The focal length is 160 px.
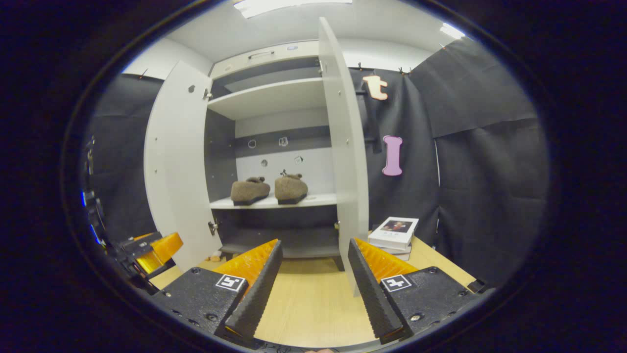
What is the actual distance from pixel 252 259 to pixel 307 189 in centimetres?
43.2

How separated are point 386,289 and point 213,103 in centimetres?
72.6

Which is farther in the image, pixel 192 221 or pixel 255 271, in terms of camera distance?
pixel 192 221

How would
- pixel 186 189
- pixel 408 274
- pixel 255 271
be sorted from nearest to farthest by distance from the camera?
pixel 408 274
pixel 255 271
pixel 186 189

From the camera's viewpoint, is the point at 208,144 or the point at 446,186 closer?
the point at 208,144

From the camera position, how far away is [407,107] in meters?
0.840

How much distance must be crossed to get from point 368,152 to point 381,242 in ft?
2.012

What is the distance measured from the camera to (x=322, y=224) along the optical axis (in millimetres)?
695

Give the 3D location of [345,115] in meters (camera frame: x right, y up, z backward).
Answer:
(0.046, 0.112, -0.217)

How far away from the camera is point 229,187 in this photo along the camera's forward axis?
2.138 feet

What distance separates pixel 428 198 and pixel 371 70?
117.2cm

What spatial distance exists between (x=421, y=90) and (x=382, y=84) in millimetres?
308

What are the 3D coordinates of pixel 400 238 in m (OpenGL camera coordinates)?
(0.321, -0.246, -0.487)

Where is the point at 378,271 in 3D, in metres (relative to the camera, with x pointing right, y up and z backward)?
(0.044, -0.071, -0.085)

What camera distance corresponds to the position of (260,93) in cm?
48.2

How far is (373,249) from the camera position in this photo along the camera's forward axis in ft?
0.384

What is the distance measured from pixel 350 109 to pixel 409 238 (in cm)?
54.1

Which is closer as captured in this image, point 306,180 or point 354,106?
point 354,106

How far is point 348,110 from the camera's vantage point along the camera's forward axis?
7.47 inches

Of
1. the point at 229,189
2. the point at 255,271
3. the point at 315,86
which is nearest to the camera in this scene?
the point at 255,271

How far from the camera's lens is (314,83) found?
45.0 cm

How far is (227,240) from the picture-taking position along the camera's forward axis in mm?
530

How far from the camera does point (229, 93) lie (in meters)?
0.611
